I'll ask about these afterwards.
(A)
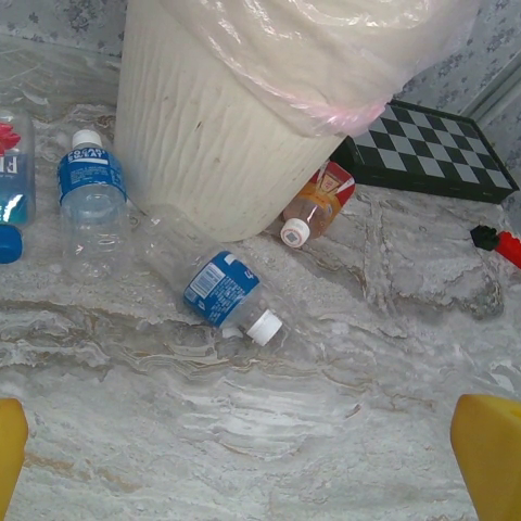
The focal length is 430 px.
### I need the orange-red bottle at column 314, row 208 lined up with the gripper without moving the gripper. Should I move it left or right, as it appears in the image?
left

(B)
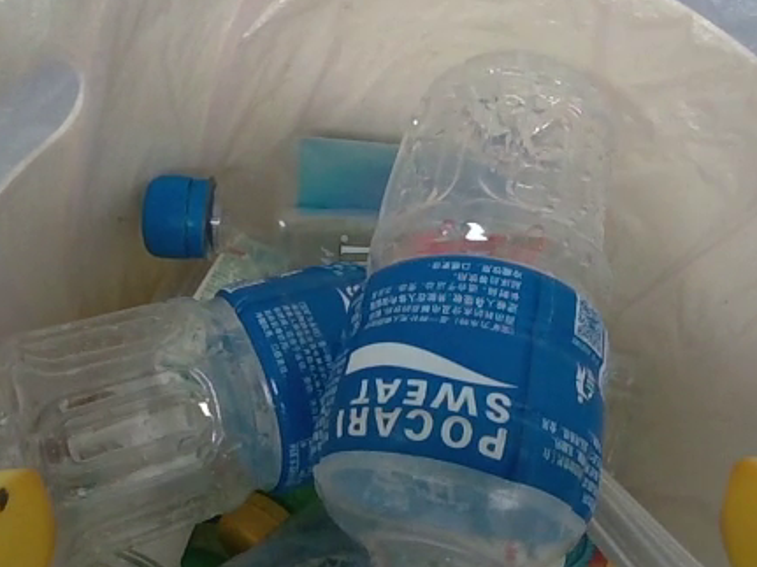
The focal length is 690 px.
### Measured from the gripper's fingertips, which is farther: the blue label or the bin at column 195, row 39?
the bin

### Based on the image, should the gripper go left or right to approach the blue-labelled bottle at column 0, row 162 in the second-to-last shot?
left

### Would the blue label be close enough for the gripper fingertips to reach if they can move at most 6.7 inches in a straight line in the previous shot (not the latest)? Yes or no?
no

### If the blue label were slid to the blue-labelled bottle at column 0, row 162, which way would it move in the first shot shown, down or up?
up

